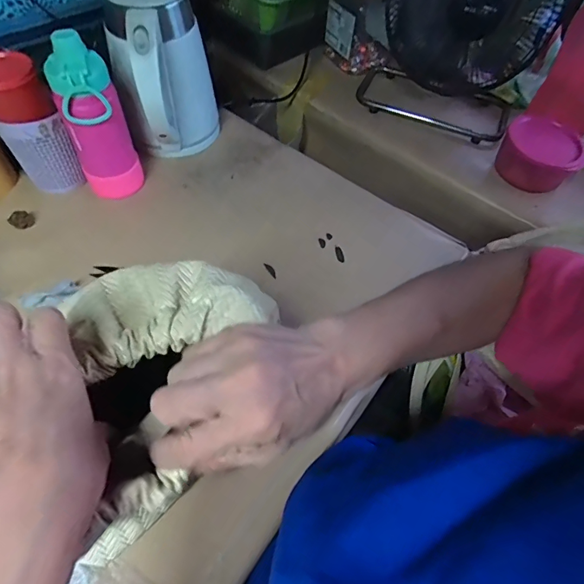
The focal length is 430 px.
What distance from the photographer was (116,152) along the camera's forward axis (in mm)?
602

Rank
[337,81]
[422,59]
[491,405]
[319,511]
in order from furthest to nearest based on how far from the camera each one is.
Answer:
[337,81] > [422,59] > [491,405] > [319,511]

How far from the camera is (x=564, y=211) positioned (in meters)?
0.699

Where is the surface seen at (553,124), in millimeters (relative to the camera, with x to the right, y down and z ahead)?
(458, -292, 726)

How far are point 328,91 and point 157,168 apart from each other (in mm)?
402

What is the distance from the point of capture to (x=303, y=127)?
0.889 m

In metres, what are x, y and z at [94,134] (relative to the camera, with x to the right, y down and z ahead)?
(-0.259, -0.207, 0.566)

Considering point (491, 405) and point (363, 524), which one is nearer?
point (363, 524)

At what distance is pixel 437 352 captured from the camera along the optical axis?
0.326 meters

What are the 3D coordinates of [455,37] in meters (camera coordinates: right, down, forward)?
(0.281, -0.436, 0.715)

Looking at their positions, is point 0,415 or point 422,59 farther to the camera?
point 422,59

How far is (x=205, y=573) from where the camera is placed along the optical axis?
391mm

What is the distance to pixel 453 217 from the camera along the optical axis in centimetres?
78.6

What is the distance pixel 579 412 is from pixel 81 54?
0.597m

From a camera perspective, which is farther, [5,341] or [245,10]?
[245,10]

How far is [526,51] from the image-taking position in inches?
32.64

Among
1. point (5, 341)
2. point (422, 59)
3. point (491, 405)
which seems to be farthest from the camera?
point (422, 59)

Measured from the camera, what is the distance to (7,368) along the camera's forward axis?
0.726 feet

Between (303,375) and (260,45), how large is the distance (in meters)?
0.825

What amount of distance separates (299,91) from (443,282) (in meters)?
0.655

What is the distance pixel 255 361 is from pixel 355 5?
32.17 inches

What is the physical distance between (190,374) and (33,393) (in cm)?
7.4

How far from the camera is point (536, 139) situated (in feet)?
2.273
